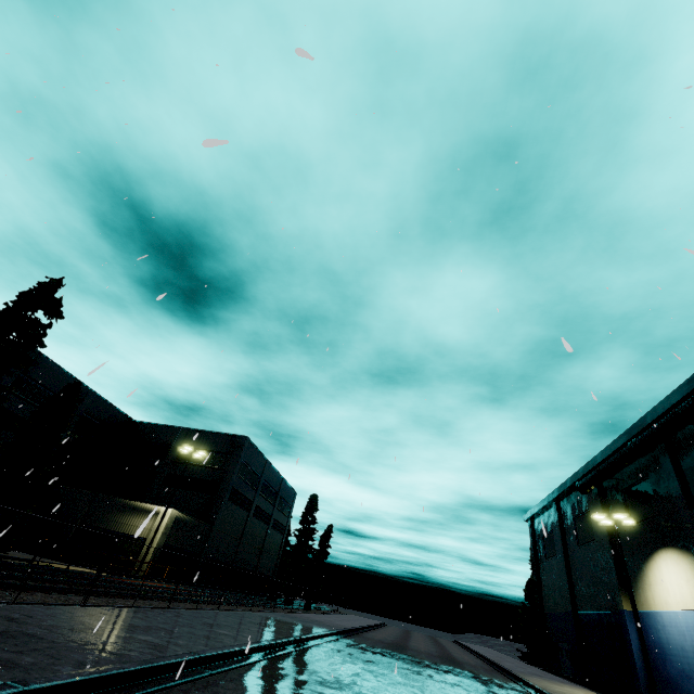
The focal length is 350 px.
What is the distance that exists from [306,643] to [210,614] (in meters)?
4.76

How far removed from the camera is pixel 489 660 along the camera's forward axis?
3003 cm

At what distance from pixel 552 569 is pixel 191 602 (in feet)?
130

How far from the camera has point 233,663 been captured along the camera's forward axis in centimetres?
945

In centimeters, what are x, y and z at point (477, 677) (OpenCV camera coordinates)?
(726, 1835, 1928)

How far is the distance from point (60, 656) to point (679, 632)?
3121 cm

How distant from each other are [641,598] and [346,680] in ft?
84.1

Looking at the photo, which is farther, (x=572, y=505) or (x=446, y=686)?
(x=572, y=505)

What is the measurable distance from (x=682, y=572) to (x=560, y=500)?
18295mm

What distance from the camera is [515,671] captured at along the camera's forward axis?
965 inches

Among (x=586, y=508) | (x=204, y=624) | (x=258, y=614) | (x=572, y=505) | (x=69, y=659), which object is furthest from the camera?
(x=572, y=505)

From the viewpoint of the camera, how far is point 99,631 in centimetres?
846

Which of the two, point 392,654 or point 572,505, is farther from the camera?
point 572,505

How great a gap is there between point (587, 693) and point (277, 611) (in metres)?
22.0

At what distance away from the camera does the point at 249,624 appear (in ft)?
53.9

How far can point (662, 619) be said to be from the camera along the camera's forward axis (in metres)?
22.2

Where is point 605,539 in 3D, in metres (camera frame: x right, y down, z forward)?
(21.18, 15.77, 28.42)

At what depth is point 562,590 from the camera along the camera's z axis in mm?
36750

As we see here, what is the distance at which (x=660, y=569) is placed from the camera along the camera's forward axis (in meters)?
22.7

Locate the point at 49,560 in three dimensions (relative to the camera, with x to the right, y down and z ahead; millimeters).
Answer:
(-23710, 16973, 27641)

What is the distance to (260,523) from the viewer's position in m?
47.8

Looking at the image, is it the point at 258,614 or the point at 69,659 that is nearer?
the point at 69,659

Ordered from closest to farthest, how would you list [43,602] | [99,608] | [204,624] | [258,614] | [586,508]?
[43,602]
[99,608]
[204,624]
[258,614]
[586,508]
